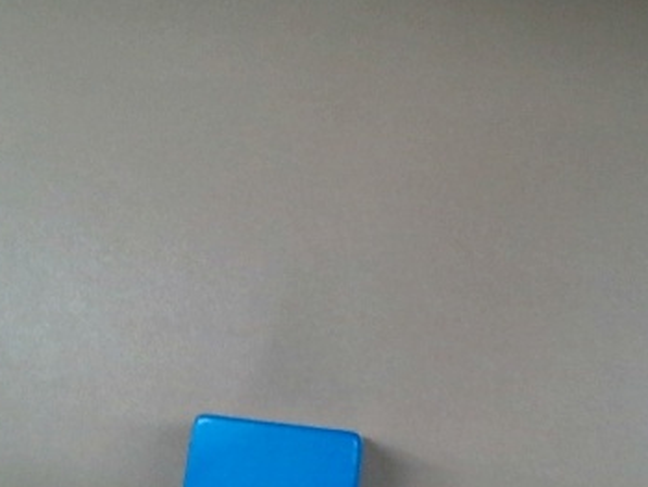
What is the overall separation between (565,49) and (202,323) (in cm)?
17.2

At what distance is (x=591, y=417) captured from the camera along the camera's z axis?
240 millimetres

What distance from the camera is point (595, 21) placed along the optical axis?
0.925ft

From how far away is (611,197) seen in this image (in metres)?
0.26

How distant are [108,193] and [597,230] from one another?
0.18m

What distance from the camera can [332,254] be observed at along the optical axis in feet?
0.87

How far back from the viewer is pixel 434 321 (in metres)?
0.26

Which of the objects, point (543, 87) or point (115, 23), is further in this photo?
point (115, 23)

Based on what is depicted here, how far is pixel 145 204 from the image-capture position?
0.909ft

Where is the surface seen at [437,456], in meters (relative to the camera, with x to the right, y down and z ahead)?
(0.039, 0.074, 0.241)

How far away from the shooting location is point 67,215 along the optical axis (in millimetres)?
279

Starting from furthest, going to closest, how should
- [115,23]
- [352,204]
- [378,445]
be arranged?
[115,23], [352,204], [378,445]

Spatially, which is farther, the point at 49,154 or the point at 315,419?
the point at 49,154

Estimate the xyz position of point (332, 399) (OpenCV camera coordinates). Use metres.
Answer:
(0.003, 0.055, 0.250)

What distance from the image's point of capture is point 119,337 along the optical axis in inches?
10.36

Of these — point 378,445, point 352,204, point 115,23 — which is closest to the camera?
point 378,445

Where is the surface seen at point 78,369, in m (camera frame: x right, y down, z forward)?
(-0.090, 0.047, 0.261)

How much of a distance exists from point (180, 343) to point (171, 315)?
0.01m

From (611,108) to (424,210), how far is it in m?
0.08

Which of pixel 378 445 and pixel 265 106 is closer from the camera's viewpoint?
pixel 378 445

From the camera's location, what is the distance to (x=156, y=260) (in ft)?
0.89

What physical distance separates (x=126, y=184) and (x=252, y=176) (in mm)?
49

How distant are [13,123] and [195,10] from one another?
0.09 m
